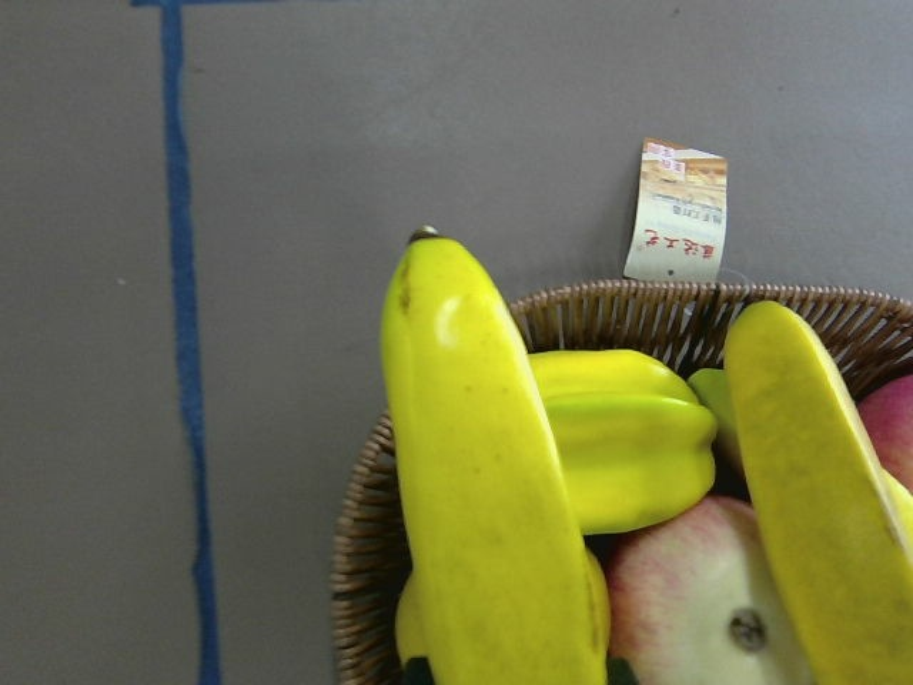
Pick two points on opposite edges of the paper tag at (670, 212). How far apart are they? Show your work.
Real size ≈ 4.2 cm
Endpoints: (638, 207), (725, 221)
Size in pixels = √((725 - 638)² + (221 - 207)²) = 88 px
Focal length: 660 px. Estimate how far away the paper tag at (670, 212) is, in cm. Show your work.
Depth = focal length × real size / size in pixels = 660 × 4.2 / 88 = 31.5 cm
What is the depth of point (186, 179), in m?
0.294
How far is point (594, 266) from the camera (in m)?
0.307
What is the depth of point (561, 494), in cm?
13.3
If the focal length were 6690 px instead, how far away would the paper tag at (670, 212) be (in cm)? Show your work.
Depth = focal length × real size / size in pixels = 6690 × 4.2 / 88 = 319.3 cm
